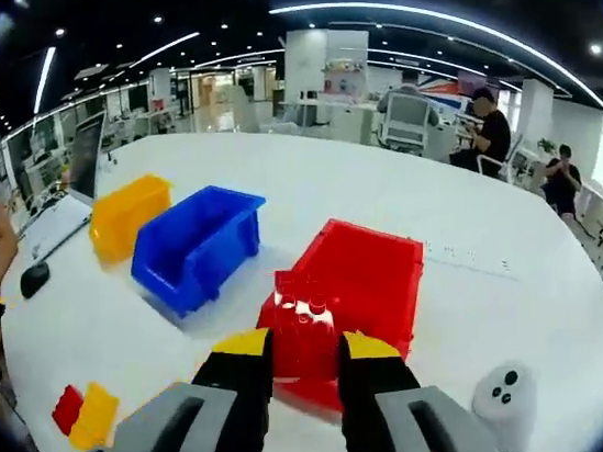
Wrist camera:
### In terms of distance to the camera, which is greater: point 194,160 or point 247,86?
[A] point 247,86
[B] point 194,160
A

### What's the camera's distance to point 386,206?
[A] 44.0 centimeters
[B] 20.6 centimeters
A

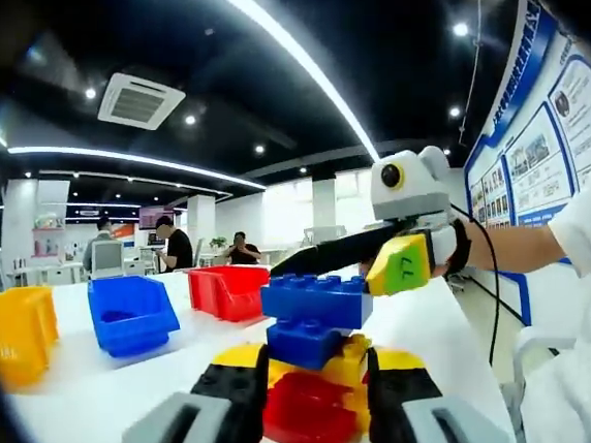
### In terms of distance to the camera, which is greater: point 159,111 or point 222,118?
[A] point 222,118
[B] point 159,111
A

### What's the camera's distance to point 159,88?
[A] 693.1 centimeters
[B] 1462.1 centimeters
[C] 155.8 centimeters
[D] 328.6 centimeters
C

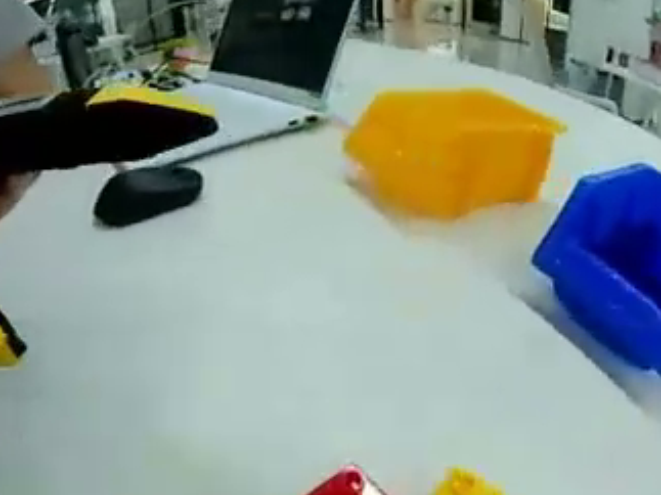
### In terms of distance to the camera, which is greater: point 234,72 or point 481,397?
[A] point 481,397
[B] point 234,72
B

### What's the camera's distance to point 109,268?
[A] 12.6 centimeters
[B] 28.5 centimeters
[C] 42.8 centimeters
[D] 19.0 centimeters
B

